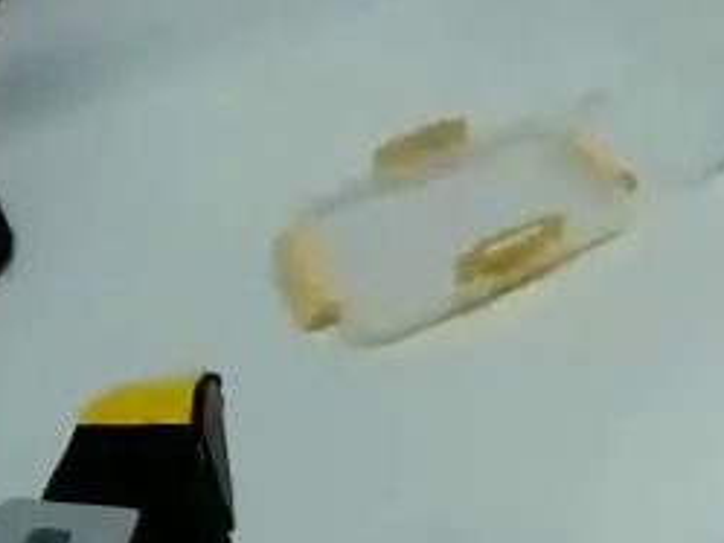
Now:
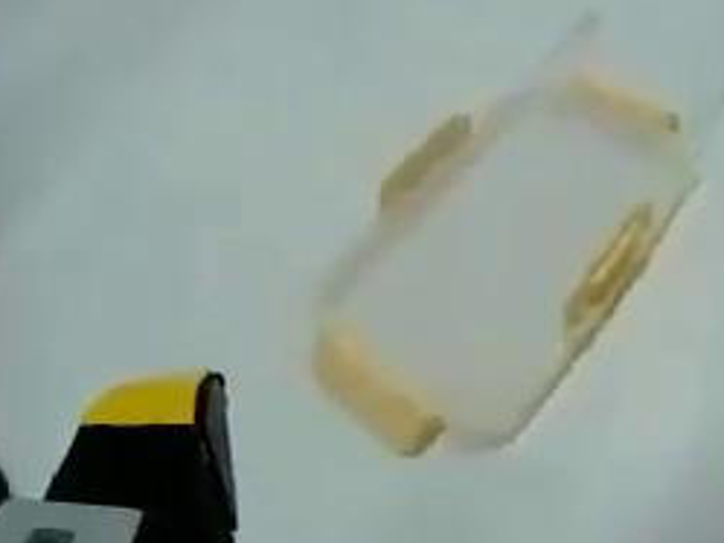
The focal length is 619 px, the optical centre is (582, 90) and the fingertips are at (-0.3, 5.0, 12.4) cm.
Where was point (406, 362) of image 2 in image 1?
[335, 270]
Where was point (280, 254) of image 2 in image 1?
[288, 177]
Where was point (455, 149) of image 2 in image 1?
[444, 147]
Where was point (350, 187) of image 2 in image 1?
[358, 149]
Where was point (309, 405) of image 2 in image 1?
[256, 274]
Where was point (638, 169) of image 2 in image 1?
[580, 204]
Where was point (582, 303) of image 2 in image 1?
[475, 268]
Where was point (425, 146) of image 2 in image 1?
[419, 133]
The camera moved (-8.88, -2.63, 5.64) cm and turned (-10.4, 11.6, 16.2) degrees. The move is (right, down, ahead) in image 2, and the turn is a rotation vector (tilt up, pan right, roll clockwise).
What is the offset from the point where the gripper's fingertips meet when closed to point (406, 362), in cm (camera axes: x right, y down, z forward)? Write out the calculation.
Match in image 1: (335, 270)
Lens distortion: significant, but it mostly cancels in the depth
With the camera's turn undone = (335, 270) rotated by (10.4, -11.6, -16.2) degrees = (243, 248)
Disparity in x = 243 - 406 = -163 px
Pixels from centre = 243 - 582 = -339 px
Depth = (focal length * move right - pixels from centre * move ahead) / disparity = (619 * (-8.88) - (-339) * 5.64) / (-163) = (-5496.72 - (-1911.96)) / (-163) = -3584.76 / (-163) = 22.0 cm
Right of the camera: about -6.9 cm
Down from the camera: about 10.7 cm
Offset = (right, down, depth) - fingertips = (-6.9, 10.7, 22.0) - (-0.3, 5.0, 12.4) = (-6.6, 5.7, 9.6) cm
Between the fingers? no
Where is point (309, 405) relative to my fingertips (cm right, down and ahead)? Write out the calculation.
Match in image 1: (256, 274)
Lens distortion: significant, but it mostly cancels in the depth
With the camera's turn undone = (256, 274) rotated by (10.4, -11.6, -16.2) degrees = (157, 280)
Disparity in x = 157 - 309 = -152 px
Pixels from centre = 157 - 582 = -425 px
Depth = (focal length * move right - pixels from centre * move ahead) / disparity = (619 * (-8.88) - (-425) * 5.64) / (-152) = (-5496.72 - (-2397)) / (-152) = -3099.72 / (-152) = 20.4 cm
Right of the camera: about -10.8 cm
Down from the camera: about 12.5 cm
Offset = (right, down, depth) - fingertips = (-10.8, 12.5, 20.4) - (-0.3, 5.0, 12.4) = (-10.5, 7.5, 8.0) cm
Between the fingers? no
